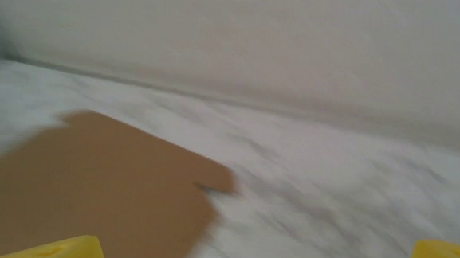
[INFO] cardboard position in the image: (104, 193)
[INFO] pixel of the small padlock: Not visible
